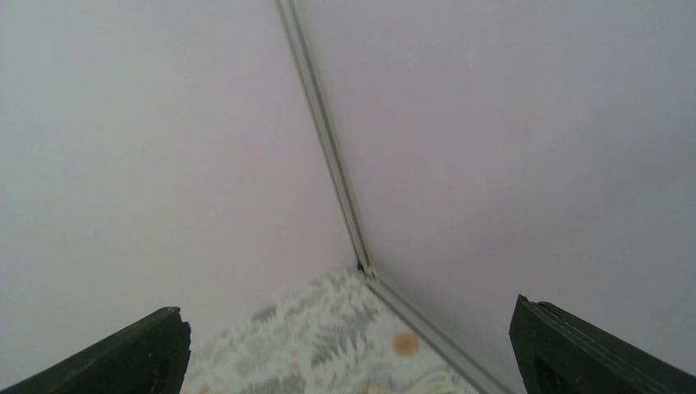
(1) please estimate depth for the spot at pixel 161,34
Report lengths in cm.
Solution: About 51.2 cm.
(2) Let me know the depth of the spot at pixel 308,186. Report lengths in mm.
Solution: About 712 mm.
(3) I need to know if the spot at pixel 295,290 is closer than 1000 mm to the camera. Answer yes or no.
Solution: Yes.
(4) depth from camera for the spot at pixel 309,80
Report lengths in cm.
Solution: About 62.6 cm.
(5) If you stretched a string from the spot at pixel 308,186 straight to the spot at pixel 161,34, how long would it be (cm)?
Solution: About 35.1 cm.
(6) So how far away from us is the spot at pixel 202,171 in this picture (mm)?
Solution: About 600 mm.
